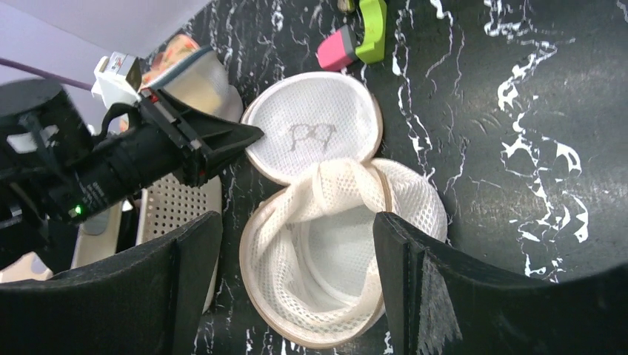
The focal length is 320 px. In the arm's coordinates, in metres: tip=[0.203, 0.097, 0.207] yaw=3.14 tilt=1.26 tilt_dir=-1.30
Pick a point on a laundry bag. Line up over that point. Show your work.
Laundry bag: at (308, 262)
Going straight down, the gripper lands at: (439, 244)
Offset right in the image ≈ -0.118 m
Offset up in the image ≈ -0.014 m
Image right, in the arm's axes = (cos(yaw), sin(yaw)) = (cos(3.14), sin(3.14)) = (-1.000, 0.002)
Image up, in the arm's axes = (-sin(yaw), cos(yaw)) = (-0.002, -1.000)
Move = offset right × image right + offset up × image up = -0.118 × (-1.000, 0.002) + (-0.014) × (-0.002, -1.000) = (0.118, 0.014) m
New position = tip + move = (0.203, 0.097) + (0.118, 0.014) = (0.321, 0.111) m
Distance to move = √(0.118² + 0.014²) = 0.119 m
Already lined up (within 0.02 m)? 0.119 ≥ 0.02, so no
